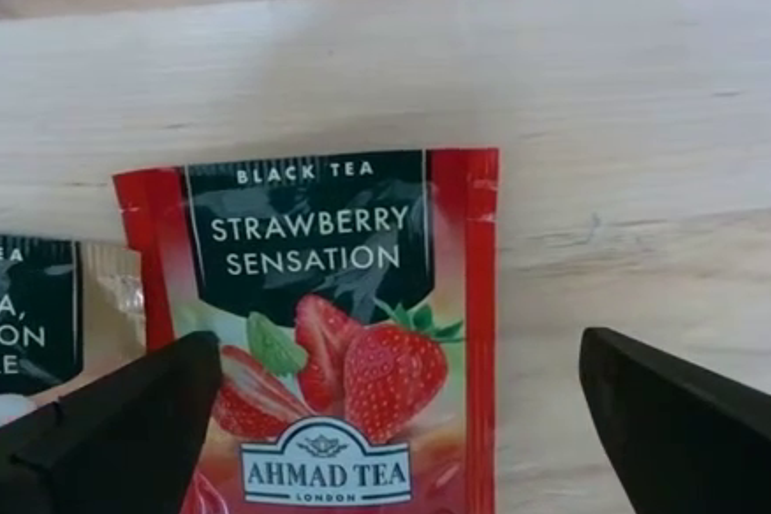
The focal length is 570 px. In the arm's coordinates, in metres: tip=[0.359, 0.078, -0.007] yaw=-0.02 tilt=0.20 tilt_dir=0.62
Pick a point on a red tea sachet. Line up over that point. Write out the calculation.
Red tea sachet: at (321, 254)
Where the gripper would land: (403, 357)
Gap right in the image: about -0.015 m
Gap up in the image: about 0.022 m
Image right, in the arm's axes = (cos(yaw), sin(yaw)) = (cos(-0.02), sin(-0.02)) = (1.000, -0.020)
Image up, in the arm's axes = (-sin(yaw), cos(yaw)) = (0.020, 1.000)
Move = gap right * image right + gap up * image up = -0.015 * (1.000, -0.020) + 0.022 * (0.020, 1.000) = (-0.015, 0.022) m
New position = tip + move = (0.359, 0.078) + (-0.015, 0.022) = (0.344, 0.100) m
Length of the move = sqrt((-0.015)^2 + 0.022^2) = 0.027 m
Lined up to begin with (within 0.02 m)? 0.027 >= 0.02, so no
